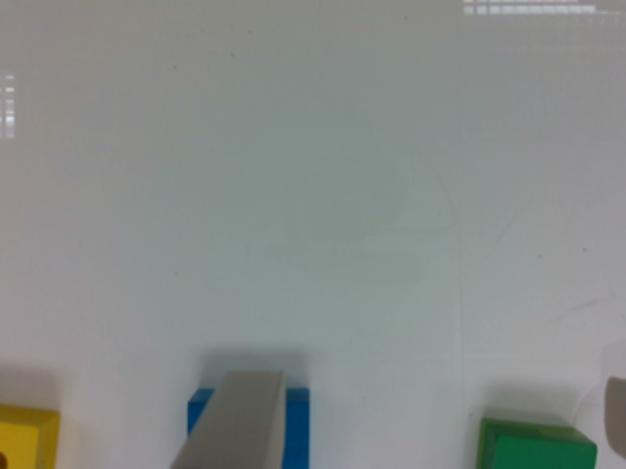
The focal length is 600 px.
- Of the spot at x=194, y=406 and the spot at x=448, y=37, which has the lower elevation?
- The spot at x=448, y=37.
